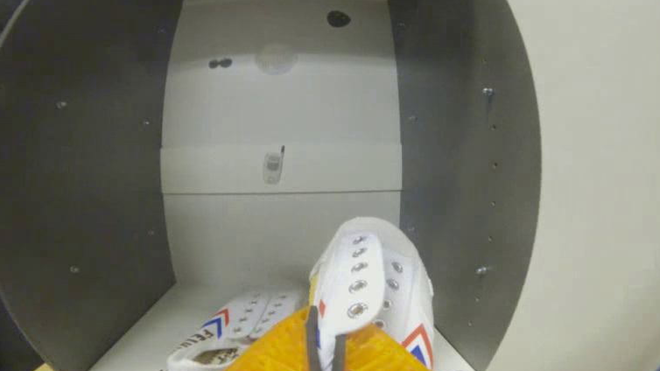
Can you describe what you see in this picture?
An orange gripper is at a white sneaker inside a cabinet with dark grey sides and a pale back, with another white sneaker beside it.
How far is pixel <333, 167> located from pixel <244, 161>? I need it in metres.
About 0.118 m
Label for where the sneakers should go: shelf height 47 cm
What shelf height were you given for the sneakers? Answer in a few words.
47 cm
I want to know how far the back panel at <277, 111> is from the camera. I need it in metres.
About 0.363 m
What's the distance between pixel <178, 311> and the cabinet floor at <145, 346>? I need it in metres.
About 0.085 m
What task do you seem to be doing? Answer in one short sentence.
I seem to be placing or picking up a shoe in a cabinet.
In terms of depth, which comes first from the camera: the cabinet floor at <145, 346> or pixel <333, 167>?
The cabinet floor at <145, 346>
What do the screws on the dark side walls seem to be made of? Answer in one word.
Metal
